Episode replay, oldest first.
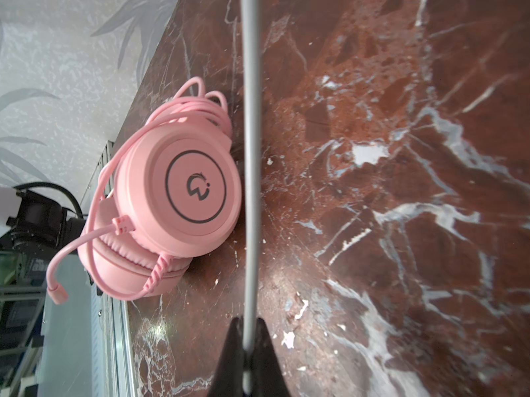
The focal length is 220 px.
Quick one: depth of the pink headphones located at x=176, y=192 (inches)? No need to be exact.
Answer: 6 inches.
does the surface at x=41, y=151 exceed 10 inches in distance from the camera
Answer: Yes.
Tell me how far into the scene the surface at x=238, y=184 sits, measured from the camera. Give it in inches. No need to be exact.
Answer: 8 inches.
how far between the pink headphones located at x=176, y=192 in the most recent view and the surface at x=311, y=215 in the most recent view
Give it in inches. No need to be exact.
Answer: 4 inches.
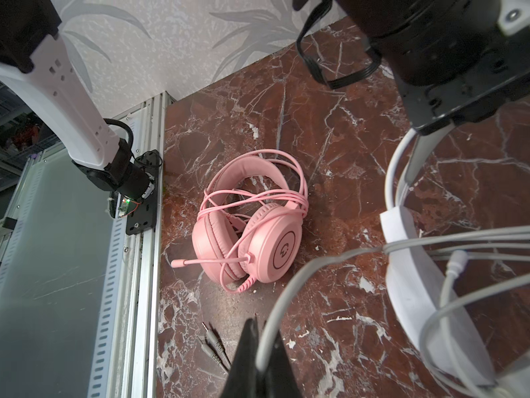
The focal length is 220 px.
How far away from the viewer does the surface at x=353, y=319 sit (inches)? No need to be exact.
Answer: 12 inches.
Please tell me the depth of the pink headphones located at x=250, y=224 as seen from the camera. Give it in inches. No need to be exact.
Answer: 11 inches.
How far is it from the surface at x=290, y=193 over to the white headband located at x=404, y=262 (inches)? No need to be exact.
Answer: 7 inches.
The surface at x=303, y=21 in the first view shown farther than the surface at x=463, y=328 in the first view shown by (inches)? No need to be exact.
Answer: 4 inches.
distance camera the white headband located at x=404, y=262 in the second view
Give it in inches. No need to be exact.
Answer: 7 inches.
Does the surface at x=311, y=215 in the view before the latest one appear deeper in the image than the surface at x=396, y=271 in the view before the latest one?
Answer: Yes.
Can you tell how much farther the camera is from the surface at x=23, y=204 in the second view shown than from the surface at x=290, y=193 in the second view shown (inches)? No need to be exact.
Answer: 13 inches.
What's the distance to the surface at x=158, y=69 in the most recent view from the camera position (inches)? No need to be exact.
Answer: 24 inches.
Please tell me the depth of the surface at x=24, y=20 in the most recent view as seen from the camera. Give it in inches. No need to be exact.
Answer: 8 inches.
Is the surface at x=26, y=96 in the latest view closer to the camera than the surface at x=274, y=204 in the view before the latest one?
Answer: No.
